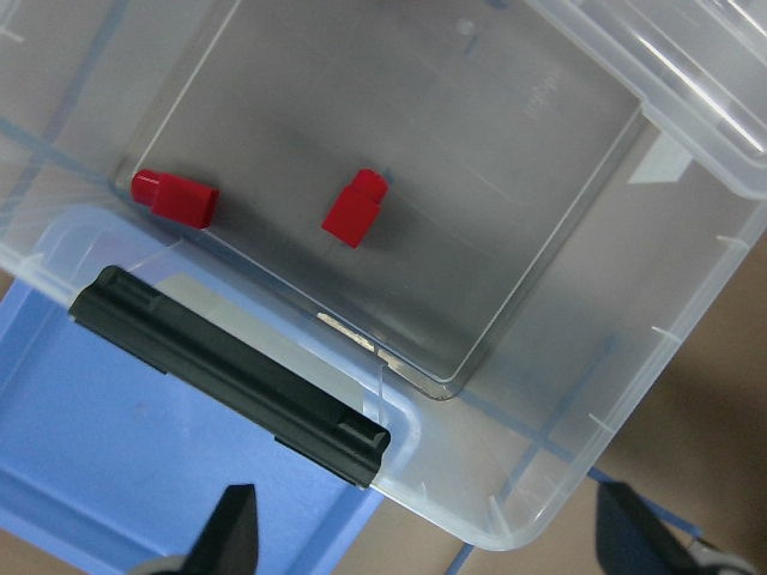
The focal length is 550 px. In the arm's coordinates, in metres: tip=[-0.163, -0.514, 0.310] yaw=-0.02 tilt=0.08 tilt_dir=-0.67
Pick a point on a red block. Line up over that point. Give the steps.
Red block: pixel (182, 200)
Going straight down, the gripper lands at: (378, 302)
Offset right in the picture ≈ -0.143 m
Offset up in the picture ≈ 0.085 m
Picture right, in the arm's axes = (cos(yaw), sin(yaw)) = (cos(-0.02), sin(-0.02)) = (1.000, -0.020)
Picture up, in the arm's axes = (-sin(yaw), cos(yaw)) = (0.020, 1.000)
Move = offset right · picture right + offset up · picture up = -0.143 · (1.000, -0.020) + 0.085 · (0.020, 1.000) = (-0.141, 0.088) m
Goal = tip + move = (-0.163, -0.514) + (-0.141, 0.088) = (-0.304, -0.426) m
Length of the move = √((-0.141)² + 0.088²) = 0.166 m
Lined up already (within 0.02 m)? 0.166 ≥ 0.02, so no
